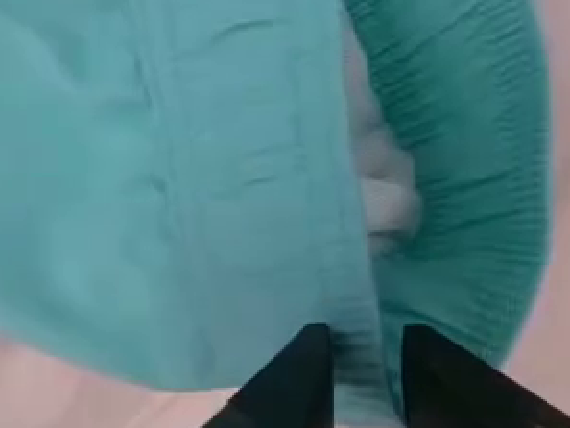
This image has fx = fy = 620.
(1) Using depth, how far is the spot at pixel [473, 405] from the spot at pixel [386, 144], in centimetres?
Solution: Approx. 8.7 cm
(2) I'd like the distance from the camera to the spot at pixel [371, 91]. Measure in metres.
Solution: Approx. 0.148 m
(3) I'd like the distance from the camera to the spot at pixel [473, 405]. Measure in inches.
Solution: Approx. 2.8 in
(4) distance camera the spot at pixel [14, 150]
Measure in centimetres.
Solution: Approx. 14.8 cm
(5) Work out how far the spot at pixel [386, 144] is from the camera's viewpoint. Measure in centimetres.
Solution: Approx. 15.0 cm
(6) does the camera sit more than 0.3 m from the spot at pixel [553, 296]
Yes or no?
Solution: No
